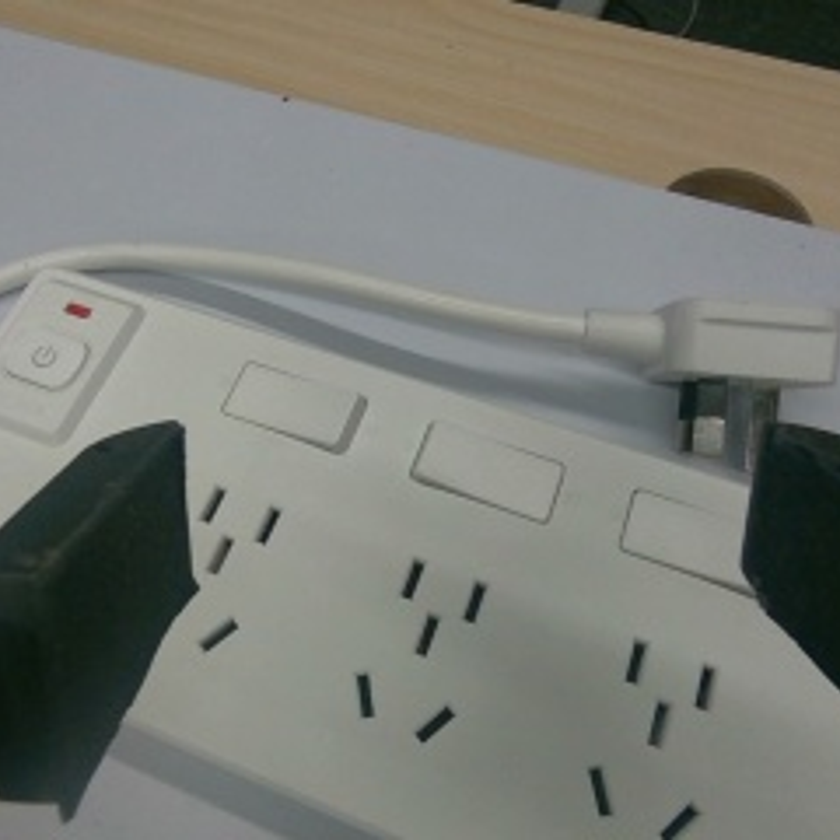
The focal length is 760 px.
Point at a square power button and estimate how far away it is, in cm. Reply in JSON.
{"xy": [47, 365], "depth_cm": 17.2}
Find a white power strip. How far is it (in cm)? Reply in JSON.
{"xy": [474, 656], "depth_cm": 14.1}
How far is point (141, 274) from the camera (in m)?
0.214
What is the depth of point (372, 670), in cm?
14.1
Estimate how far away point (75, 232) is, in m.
0.226
